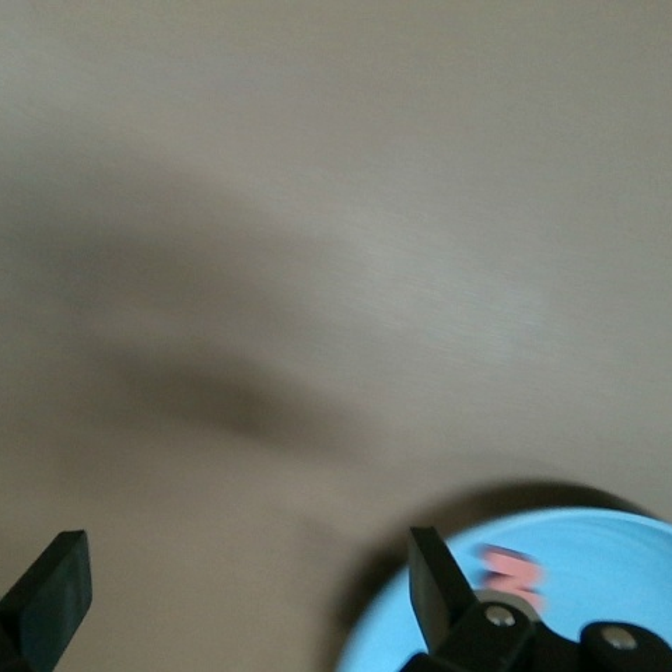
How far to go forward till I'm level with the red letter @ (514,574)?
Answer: 6.9 cm
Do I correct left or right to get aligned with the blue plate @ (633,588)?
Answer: right
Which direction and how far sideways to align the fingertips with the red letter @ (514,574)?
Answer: right by 11.3 cm
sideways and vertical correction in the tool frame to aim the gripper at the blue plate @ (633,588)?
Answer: right by 16.9 cm and down by 6.2 cm
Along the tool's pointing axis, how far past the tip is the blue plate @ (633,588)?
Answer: 7.1 cm
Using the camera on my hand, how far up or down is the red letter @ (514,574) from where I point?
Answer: down by 5.4 cm
